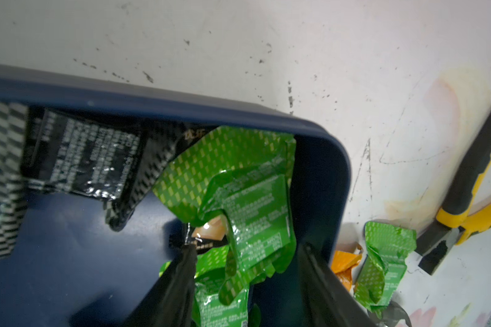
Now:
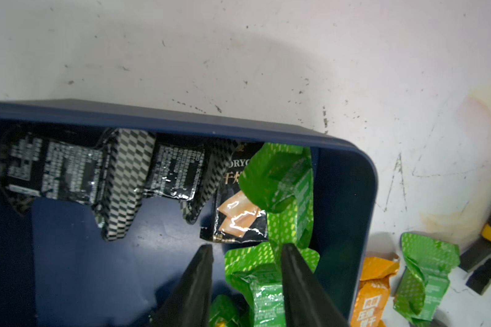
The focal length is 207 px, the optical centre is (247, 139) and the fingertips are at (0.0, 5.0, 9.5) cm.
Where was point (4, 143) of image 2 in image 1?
out of view
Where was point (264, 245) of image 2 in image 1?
[215, 250]
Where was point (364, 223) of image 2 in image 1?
[335, 217]
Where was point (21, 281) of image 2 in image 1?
out of view
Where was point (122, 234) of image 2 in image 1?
[5, 251]
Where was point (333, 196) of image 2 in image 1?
[298, 190]
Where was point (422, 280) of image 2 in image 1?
[382, 269]
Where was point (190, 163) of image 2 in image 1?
[116, 149]
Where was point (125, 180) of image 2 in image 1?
out of view
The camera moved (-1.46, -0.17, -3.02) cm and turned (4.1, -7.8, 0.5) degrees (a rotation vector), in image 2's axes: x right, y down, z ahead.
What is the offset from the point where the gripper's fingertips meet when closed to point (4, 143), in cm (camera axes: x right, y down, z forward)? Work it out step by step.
Match in image 1: out of view, so can't triangulate
Depth by eye ≈ 9.8 cm
Right of the camera = (x - centre x) · depth / focal length = (4 - 247) · 9.8 / 207 = -11.5 cm
Down from the camera = (y - centre y) · depth / focal length = (143 - 139) · 9.8 / 207 = 0.2 cm
From the fingertips = (right, down, depth) - fingertips = (-11.5, 0.2, 9.8) - (0.0, 5.0, 9.5) = (-11.5, -4.8, 0.3) cm
Would closing now pinch that exact spot? no
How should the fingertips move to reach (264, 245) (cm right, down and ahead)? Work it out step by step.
Match in image 1: (215, 250)
Lens distortion: small
Without the rotation = (215, 250) rotated by (-4.1, 7.8, -0.5) degrees = (244, 269)
Shift in y = 269 - 245 = 24 px
Pixels from centre = 269 - 139 = 130 px
Depth = (focal length · move down - pixels from centre · move ahead) / shift = (207 · (-0.17) - 130 · (-3.02)) / 24 = (-35.19 - (-392.6)) / 24 = 357.41 / 24 = 14.9 cm
Right of the camera ≈ 1.3 cm
Down from the camera ≈ 7.2 cm
From the fingertips = (right, down, depth) - fingertips = (1.3, 7.2, 14.9) - (0.0, 5.0, 9.5) = (1.3, 2.2, 5.4) cm
Would closing now pinch that exact spot? no
